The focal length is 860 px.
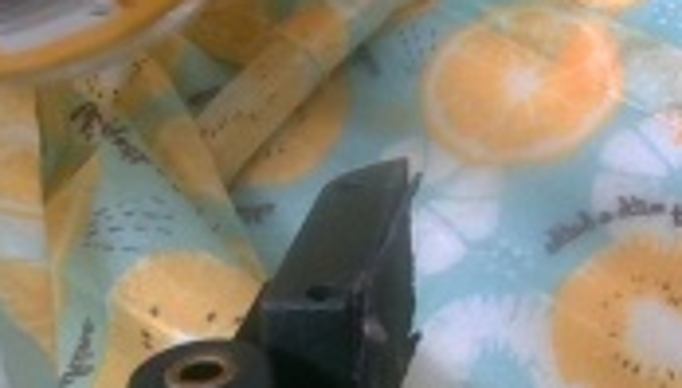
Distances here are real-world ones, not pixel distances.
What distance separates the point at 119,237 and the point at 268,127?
78mm

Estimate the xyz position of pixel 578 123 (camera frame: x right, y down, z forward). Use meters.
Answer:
(0.060, -0.018, 0.209)

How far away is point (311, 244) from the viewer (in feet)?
0.285

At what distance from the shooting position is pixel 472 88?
22.4cm

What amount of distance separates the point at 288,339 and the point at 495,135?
14.8 centimetres

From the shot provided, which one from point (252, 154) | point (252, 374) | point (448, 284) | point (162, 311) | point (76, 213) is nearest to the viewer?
point (252, 374)

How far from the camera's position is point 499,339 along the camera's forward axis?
18.8cm

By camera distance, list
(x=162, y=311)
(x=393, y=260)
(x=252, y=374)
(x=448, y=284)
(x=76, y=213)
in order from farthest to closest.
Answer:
(x=448, y=284), (x=76, y=213), (x=162, y=311), (x=393, y=260), (x=252, y=374)

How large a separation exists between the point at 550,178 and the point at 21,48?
0.413 ft

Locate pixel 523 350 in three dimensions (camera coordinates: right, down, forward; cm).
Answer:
(4.0, 3.5, 18.4)

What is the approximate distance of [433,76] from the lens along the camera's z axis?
0.230 m

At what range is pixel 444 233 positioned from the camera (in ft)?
0.673

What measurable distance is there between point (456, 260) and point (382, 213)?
11.1 cm

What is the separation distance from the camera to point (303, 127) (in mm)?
231

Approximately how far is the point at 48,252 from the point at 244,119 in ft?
0.252

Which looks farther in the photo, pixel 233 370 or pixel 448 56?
pixel 448 56

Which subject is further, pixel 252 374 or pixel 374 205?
pixel 374 205

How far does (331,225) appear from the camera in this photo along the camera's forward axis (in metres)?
0.091

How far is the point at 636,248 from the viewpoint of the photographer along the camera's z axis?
0.615ft

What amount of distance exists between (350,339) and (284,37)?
6.64 inches

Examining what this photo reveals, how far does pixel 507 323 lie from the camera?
7.43 inches

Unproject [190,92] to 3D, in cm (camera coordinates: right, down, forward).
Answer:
(-3.9, -2.7, 23.7)
